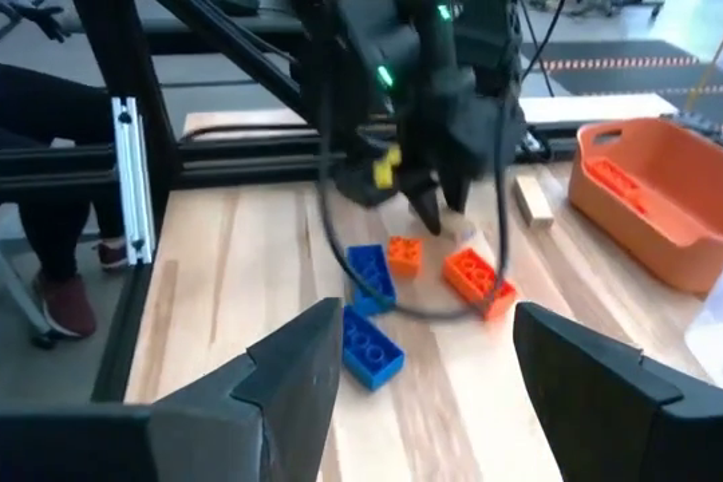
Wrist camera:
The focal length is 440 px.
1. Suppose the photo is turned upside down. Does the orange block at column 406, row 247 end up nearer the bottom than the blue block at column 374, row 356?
yes
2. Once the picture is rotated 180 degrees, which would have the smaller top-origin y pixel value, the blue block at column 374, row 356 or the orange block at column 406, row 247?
the blue block
